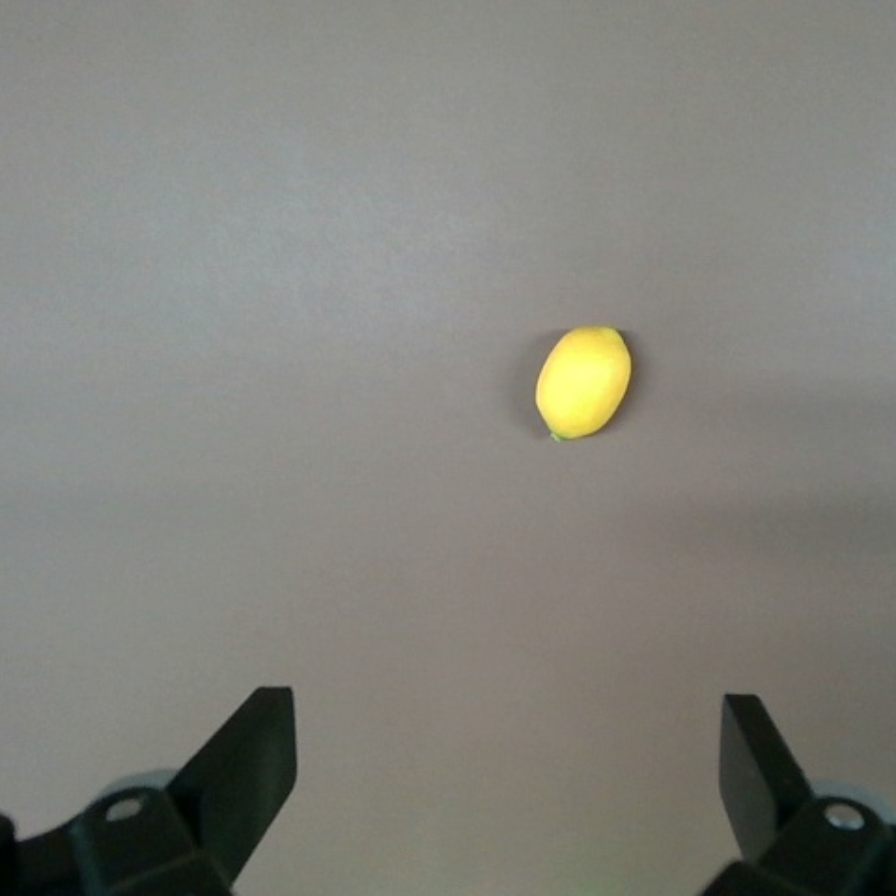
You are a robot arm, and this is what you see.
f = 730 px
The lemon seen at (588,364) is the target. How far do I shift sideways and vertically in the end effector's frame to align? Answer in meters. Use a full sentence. The in-plane displacement from the gripper axis to the lemon seen at (588,364) amounts to 0.034 m to the right and 0.096 m up.
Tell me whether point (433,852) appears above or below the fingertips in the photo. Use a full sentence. In the photo, point (433,852) is below the fingertips.
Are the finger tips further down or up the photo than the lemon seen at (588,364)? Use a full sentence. The finger tips are further down in the photo.
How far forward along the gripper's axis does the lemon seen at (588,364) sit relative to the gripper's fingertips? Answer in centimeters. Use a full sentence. In the gripper's forward direction, the gap from the tips to the lemon seen at (588,364) measures 35.7 cm.
